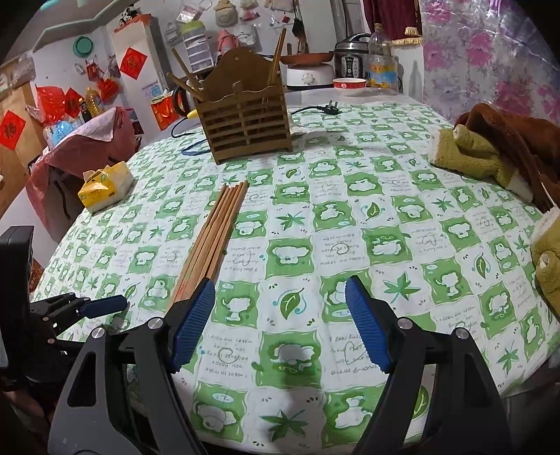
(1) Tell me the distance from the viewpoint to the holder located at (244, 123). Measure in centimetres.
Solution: 32.1 centimetres
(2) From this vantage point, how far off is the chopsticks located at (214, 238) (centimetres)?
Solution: 22.9 centimetres
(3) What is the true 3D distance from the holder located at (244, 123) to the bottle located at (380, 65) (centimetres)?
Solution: 62.7 centimetres
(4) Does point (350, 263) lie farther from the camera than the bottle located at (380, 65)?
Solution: No
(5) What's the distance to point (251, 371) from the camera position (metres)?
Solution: 0.127 metres
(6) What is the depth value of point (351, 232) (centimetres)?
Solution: 20.3 centimetres
